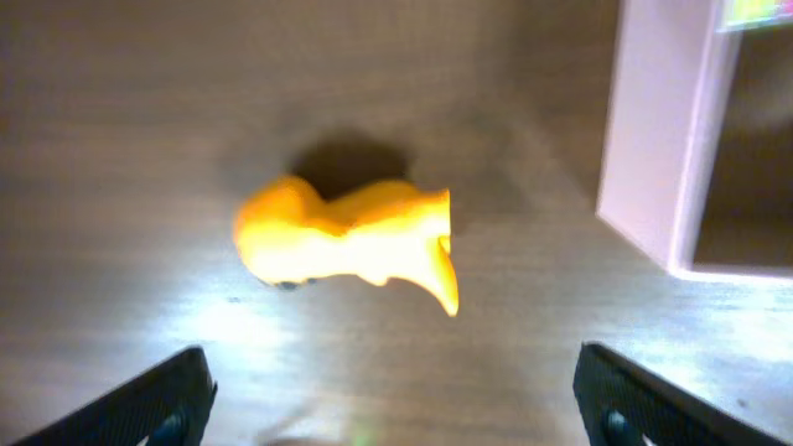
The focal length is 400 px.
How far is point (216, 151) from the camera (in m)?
0.308
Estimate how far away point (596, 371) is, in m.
0.086
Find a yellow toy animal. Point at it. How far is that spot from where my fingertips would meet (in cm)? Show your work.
Where the fingertips would meet: pixel (394, 366), depth ≈ 9.5 cm
Yellow toy animal: pixel (373, 234), depth ≈ 23.8 cm
Forward = object depth − fingertip depth = 23.8 − 9.5 = 14.3 cm
Right of the fingertips ≈ -1.4 cm
Down from the fingertips ≈ -2.8 cm
Total distance = √(forward² + right² + down²) = √(14.3² + (-1.4)² + (-2.8)²) = 14.6 cm
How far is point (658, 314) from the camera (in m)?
0.288
